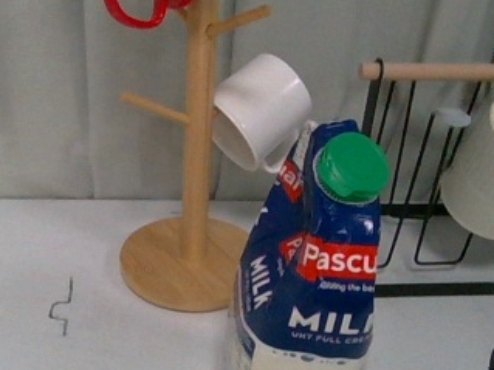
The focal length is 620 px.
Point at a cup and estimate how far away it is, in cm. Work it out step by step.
Position in the image: (264, 104)
Endpoints: (230, 159), (286, 64)
Apparent size = sqrt((286 - 230)^2 + (159 - 64)^2) = 110 px
True size ≈ 8.5 cm
Distance = focal length * true size / apparent size = 620 * 8.5 / 110 = 47.9 cm
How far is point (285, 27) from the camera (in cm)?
51.4
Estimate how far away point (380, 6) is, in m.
0.514
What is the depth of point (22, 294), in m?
0.510
